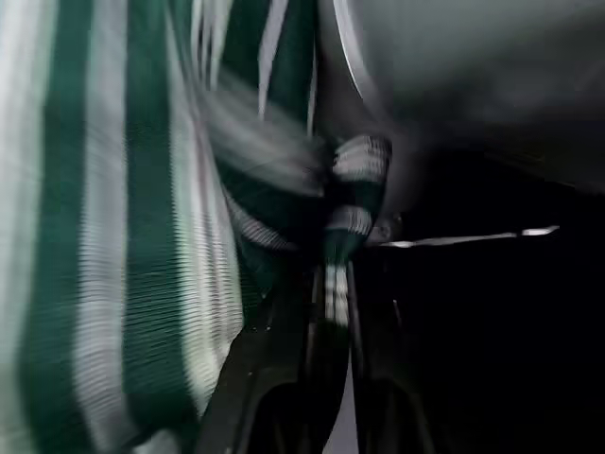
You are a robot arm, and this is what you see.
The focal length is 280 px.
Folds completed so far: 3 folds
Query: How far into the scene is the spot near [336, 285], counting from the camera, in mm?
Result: about 82 mm
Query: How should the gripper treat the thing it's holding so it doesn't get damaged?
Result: Pull gently, without yanking.
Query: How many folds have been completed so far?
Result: So far, 3 folds have been completed.
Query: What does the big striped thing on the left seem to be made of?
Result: It seems to be made of soft woven or knitted fabric.
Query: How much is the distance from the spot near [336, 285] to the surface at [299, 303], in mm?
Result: about 16 mm
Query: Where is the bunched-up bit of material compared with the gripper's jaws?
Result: It is pinched between the tips of the gripper's jaws.
